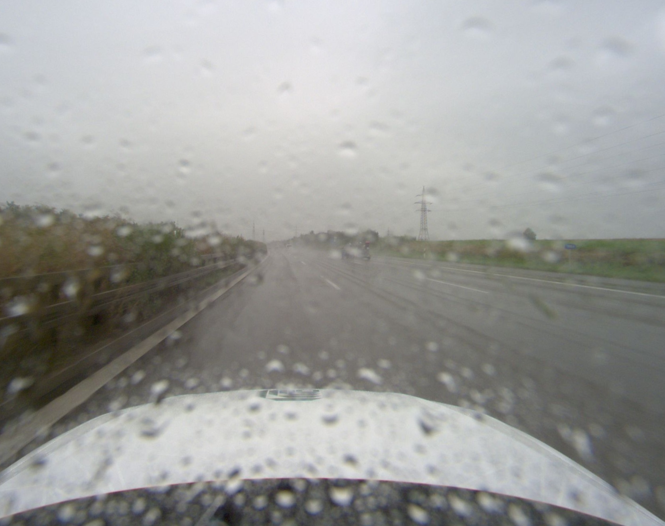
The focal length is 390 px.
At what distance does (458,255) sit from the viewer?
38.7 metres

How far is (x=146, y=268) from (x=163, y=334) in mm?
2264

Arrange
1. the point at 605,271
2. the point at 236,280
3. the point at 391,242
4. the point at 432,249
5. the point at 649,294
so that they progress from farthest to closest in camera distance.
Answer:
the point at 391,242 → the point at 432,249 → the point at 605,271 → the point at 236,280 → the point at 649,294

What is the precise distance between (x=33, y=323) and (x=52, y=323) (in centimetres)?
31

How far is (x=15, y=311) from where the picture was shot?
4.51 m

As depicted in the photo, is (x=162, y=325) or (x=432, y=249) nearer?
(x=162, y=325)

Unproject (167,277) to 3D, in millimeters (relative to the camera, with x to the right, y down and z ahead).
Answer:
(-4264, 355, 9527)

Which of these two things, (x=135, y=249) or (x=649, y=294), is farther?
(x=649, y=294)

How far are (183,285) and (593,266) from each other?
21.4 meters

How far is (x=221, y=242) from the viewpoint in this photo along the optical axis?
71.3 feet

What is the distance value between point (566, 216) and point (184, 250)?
1959 cm

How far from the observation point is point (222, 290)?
43.7 feet

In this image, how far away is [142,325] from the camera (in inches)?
263

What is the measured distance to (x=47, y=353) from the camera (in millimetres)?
4883

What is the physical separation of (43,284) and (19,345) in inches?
41.3

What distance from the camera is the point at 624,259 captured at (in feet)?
70.9

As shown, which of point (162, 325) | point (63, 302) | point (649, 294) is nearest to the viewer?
point (63, 302)

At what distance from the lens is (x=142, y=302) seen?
7.31 metres

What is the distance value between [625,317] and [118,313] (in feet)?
31.7

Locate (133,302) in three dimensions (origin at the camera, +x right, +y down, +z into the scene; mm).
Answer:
(-4073, 802, 7497)

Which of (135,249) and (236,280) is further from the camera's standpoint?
(236,280)

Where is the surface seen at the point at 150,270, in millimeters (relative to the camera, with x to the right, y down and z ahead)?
(-4442, 170, 8935)

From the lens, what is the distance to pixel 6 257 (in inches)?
196
